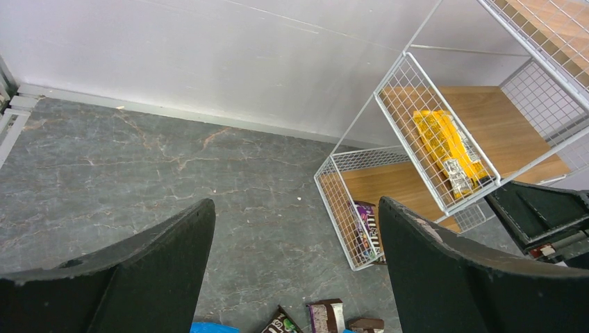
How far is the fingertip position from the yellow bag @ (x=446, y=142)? Approx. 29.0 centimetres
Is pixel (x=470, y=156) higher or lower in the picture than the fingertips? Higher
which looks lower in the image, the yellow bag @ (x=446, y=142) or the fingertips The fingertips
